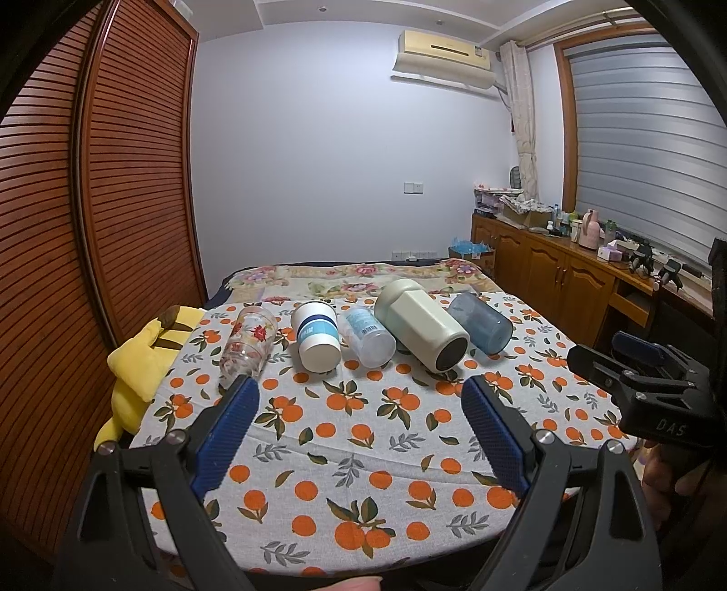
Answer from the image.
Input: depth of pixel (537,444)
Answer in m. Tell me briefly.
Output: The distance from the camera to pixel (537,444) is 0.06 m.
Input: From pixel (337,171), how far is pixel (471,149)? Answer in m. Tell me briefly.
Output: From pixel (337,171) to pixel (471,149) it is 1.25 m.
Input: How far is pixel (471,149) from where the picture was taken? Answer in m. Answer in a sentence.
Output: As far as I can tell, pixel (471,149) is 2.13 m from the camera.
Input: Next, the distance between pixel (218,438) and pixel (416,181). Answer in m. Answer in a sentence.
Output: A string stretched from pixel (218,438) to pixel (416,181) would measure 2.45 m.
